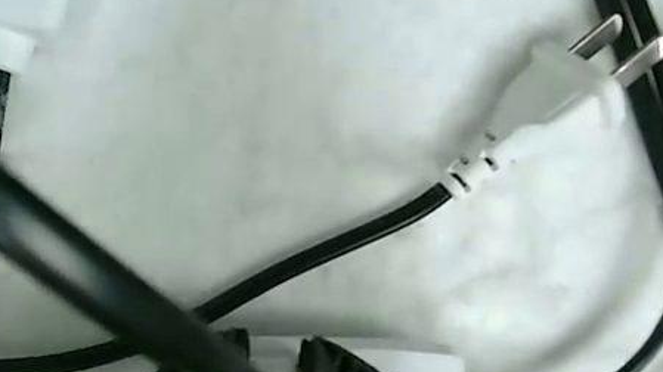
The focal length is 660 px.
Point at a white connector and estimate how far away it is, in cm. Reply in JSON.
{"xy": [561, 96], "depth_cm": 14.1}
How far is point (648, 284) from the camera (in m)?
0.15
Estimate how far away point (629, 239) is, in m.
0.15
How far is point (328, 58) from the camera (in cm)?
14.6
